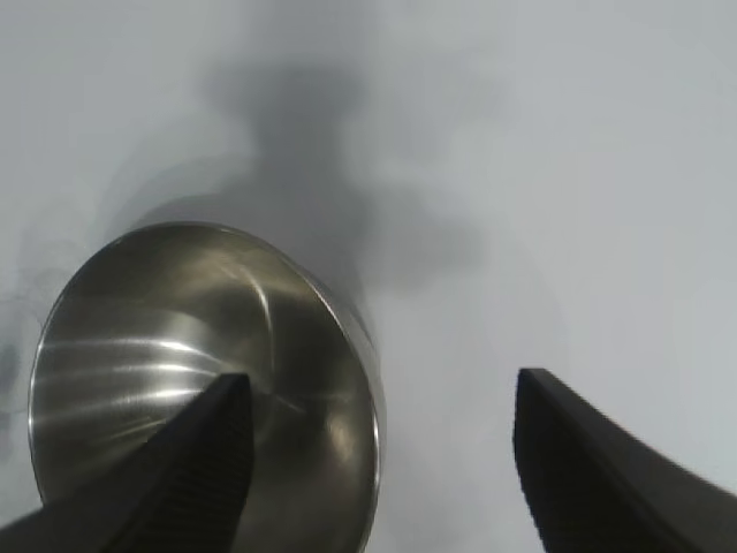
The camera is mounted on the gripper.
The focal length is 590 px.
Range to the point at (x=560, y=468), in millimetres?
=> It's about 97mm away.
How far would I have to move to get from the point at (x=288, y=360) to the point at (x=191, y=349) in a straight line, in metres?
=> Roughly 0.064m.
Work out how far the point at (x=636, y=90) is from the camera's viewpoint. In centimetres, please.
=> The depth is 31.8cm.
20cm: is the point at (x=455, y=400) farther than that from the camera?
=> yes
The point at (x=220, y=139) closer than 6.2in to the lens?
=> no
